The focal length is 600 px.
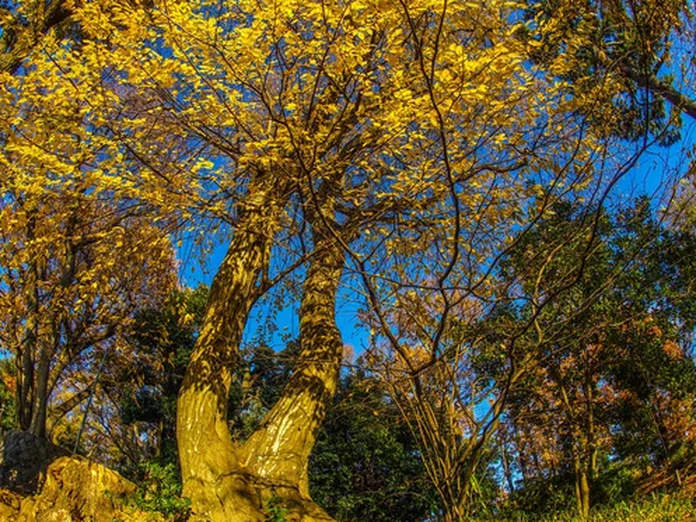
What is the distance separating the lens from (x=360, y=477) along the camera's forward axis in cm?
1052

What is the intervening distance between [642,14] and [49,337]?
10304mm

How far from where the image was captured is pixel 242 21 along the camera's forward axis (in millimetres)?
5025

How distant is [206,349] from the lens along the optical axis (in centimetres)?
524

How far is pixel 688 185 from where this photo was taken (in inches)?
145

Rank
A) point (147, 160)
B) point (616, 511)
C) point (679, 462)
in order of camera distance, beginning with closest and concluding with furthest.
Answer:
point (147, 160), point (616, 511), point (679, 462)

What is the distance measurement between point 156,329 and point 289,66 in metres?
10.6

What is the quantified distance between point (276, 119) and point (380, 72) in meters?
2.18

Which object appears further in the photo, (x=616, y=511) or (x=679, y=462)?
(x=679, y=462)

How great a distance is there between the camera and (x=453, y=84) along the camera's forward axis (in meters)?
3.55

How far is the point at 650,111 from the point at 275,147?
2302 millimetres

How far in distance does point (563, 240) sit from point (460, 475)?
4.95ft

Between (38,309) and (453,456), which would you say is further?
(38,309)

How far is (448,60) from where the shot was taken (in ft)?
12.2

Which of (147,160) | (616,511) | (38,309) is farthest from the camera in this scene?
(38,309)

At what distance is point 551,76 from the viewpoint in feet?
15.6

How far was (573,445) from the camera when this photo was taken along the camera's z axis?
10236mm

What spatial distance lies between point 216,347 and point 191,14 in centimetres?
270

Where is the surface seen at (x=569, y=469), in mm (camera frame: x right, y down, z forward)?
(4219, 3981, 11469)

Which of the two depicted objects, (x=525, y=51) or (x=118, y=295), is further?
(x=118, y=295)

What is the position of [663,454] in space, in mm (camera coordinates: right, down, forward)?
(6747, 4141, 12907)

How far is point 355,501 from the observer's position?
10.0 m

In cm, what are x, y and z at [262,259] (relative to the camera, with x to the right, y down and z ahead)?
(-80, -1, 559)
